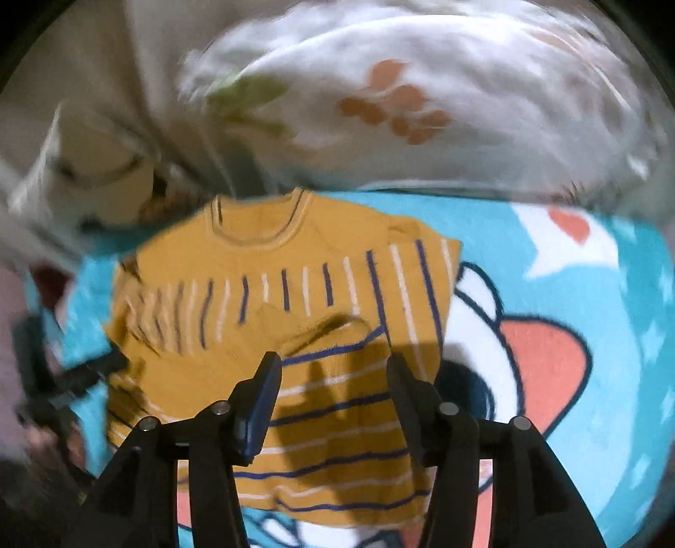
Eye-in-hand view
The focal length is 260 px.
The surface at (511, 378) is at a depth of 6.0in.
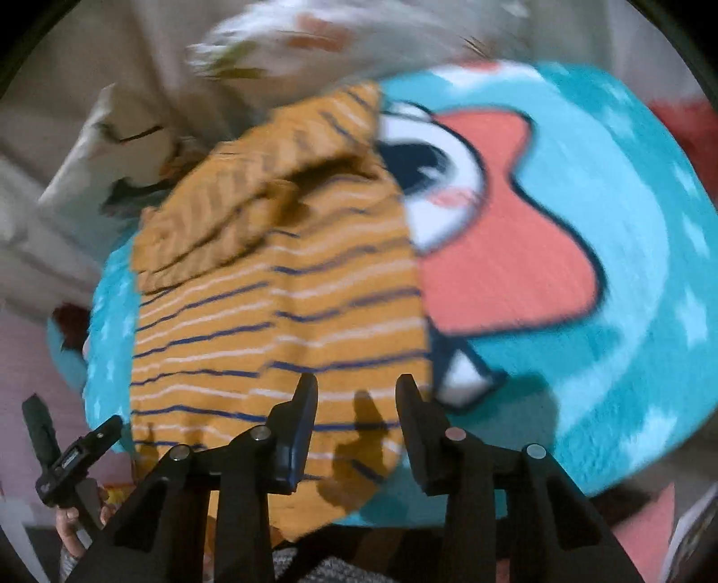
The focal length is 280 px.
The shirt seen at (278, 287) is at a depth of 8.0in.
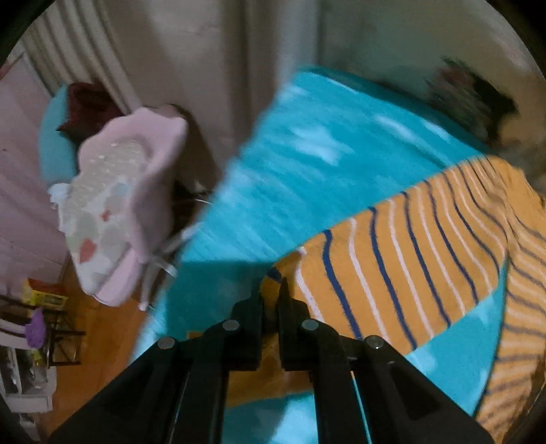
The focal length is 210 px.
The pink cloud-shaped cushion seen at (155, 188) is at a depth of 17.0in.
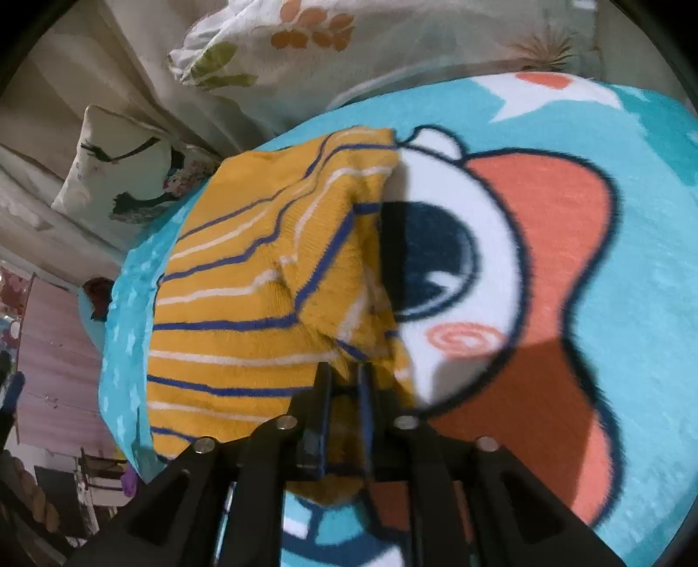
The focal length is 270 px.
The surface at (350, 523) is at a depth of 4.5in.
